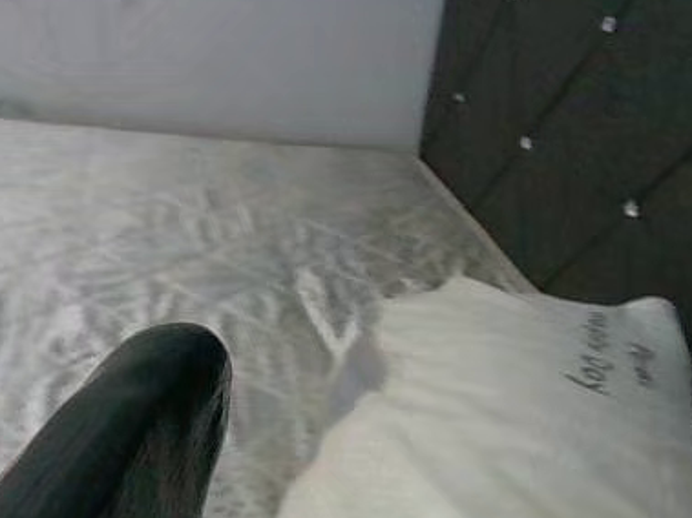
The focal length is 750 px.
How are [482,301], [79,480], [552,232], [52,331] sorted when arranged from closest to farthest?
1. [79,480]
2. [482,301]
3. [52,331]
4. [552,232]

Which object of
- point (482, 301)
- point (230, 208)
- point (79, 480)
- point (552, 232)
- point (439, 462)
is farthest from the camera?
point (230, 208)

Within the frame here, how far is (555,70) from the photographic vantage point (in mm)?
993

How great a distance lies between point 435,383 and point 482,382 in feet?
0.106

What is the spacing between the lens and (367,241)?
1087mm

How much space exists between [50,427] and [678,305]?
761mm

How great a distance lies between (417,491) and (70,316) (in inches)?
20.64

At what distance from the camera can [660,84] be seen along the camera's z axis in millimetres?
785

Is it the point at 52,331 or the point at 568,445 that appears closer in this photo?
the point at 568,445

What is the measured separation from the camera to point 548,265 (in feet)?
3.228

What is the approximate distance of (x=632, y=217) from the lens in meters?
0.821

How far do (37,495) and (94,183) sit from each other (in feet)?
3.715

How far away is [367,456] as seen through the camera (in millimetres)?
443

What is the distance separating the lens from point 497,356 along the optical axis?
0.525m

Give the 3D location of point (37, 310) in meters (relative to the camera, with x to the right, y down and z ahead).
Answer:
(-0.321, 0.056, 0.808)

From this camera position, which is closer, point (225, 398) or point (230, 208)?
point (225, 398)

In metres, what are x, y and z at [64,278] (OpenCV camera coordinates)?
(-0.318, 0.024, 0.879)

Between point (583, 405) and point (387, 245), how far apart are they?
0.628 meters

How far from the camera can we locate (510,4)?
112.4 cm

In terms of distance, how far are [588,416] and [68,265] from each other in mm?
661

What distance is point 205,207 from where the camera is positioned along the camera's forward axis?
3.654 ft

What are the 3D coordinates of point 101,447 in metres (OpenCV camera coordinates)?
(-0.023, 0.018, 0.071)

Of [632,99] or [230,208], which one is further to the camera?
[230,208]
